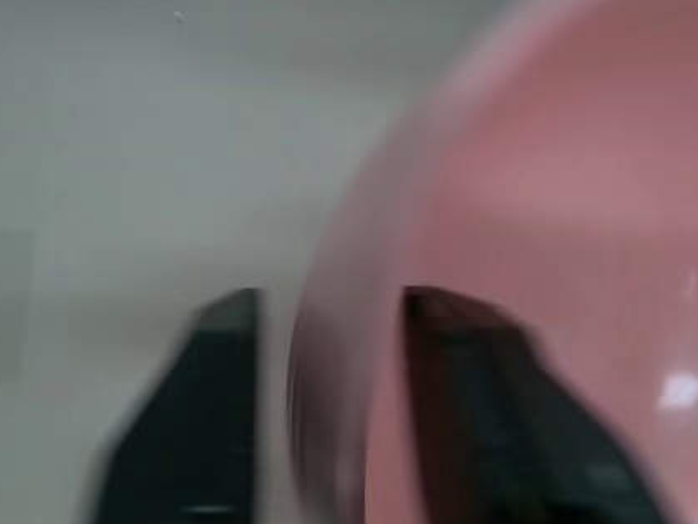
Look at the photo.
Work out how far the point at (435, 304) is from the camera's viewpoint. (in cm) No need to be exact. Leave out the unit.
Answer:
9
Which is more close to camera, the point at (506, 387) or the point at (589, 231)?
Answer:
point at (506, 387)
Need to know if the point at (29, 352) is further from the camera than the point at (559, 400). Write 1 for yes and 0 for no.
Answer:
1
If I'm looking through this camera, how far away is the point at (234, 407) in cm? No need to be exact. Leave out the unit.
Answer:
7
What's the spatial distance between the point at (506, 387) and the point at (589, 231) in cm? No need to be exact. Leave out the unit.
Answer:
7
